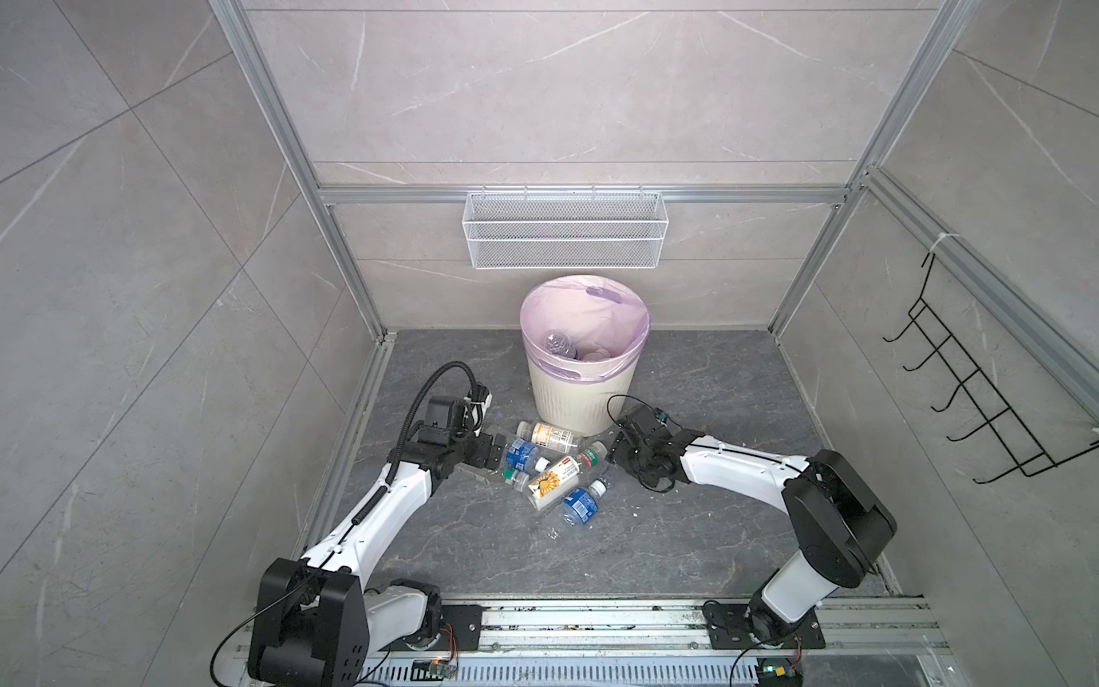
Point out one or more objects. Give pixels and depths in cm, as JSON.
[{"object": "white wire mesh basket", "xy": [605, 235], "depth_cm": 89.8}, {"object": "aluminium mounting rail", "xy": [886, 629], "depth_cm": 76.6}, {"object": "black wire hook rack", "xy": [925, 316], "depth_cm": 77.3}]
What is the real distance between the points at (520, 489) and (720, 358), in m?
0.667
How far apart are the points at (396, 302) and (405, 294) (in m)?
0.047
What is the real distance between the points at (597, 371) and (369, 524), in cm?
45.6
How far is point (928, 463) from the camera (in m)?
0.776
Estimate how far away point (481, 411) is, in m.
0.753
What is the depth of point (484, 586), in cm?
80.0
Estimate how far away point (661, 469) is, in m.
0.676
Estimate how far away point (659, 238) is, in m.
0.898
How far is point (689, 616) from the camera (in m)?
0.766
